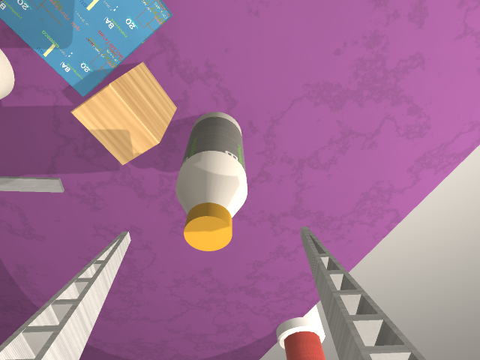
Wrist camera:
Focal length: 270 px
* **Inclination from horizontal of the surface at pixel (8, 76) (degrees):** 86
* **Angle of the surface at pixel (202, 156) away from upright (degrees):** 0
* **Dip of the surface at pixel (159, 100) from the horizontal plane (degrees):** 90
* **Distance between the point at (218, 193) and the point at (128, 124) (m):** 0.084
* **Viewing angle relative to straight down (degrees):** 33
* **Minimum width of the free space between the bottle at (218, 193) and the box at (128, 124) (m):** 0.023
